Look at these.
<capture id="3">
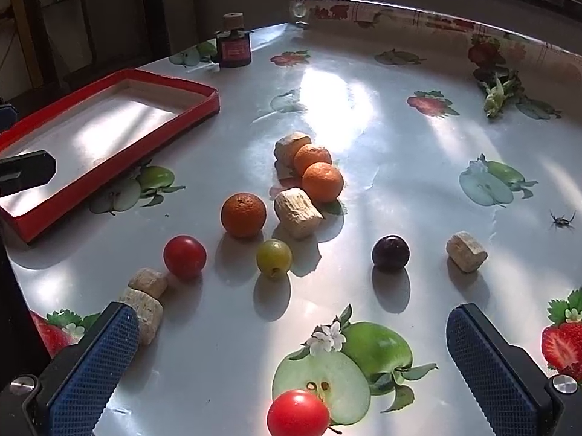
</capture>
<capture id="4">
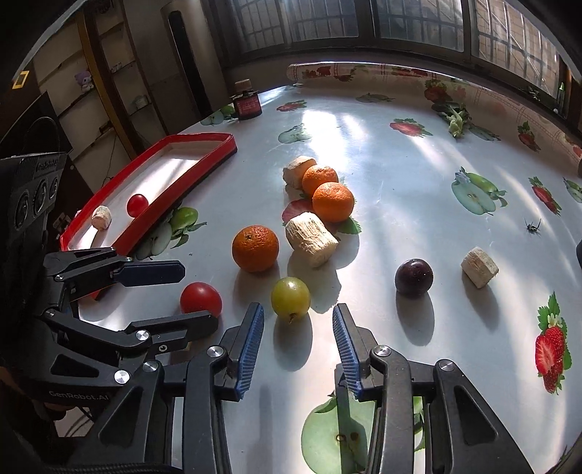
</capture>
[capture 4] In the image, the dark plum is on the right.
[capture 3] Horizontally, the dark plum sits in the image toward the right.
